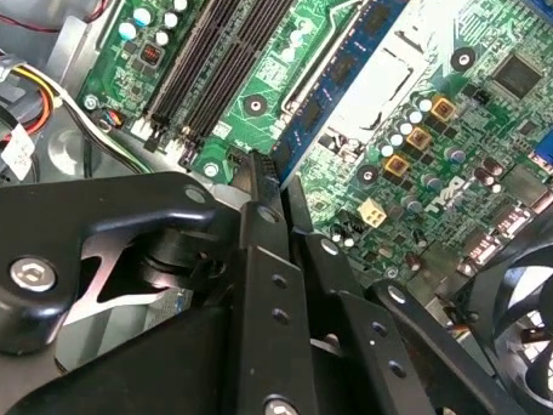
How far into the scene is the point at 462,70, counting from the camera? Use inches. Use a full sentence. The estimated depth of the point at 462,70 from the camera is 9.9 inches.
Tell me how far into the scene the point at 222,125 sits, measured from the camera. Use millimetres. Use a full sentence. From the viewpoint of this photo, the point at 222,125 is 255 millimetres away.
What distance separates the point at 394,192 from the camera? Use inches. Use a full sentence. The range from the camera to the point at 394,192 is 11.1 inches.
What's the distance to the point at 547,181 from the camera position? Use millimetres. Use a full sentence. The distance from the camera to the point at 547,181 is 286 millimetres.
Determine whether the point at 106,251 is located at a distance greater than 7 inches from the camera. no
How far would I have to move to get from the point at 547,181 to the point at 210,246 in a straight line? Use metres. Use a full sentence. Taking depth into account, the point at 547,181 and the point at 210,246 are 0.243 metres apart.
